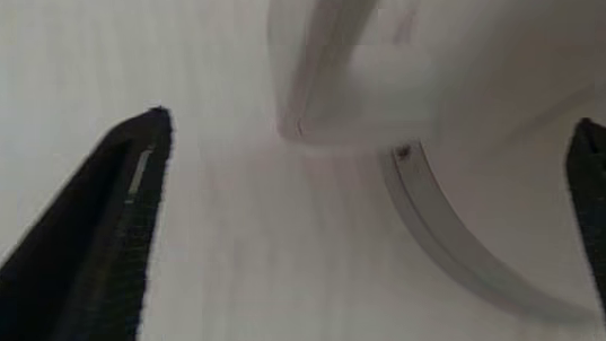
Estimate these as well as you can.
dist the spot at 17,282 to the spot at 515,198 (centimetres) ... 14
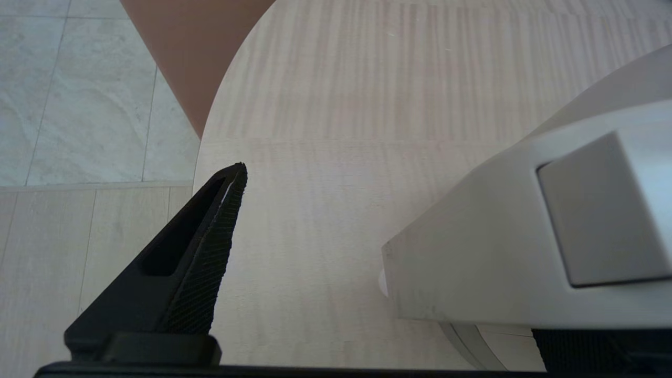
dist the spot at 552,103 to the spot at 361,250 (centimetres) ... 20
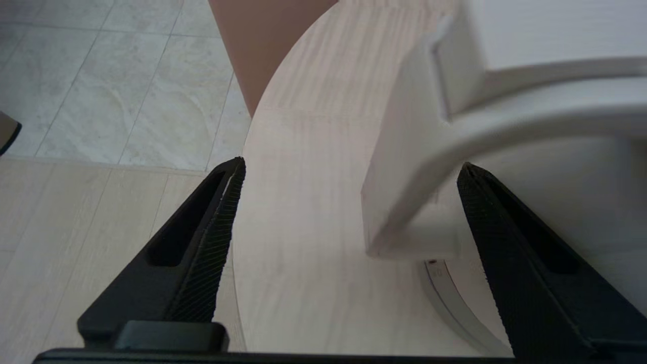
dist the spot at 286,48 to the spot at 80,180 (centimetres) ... 95
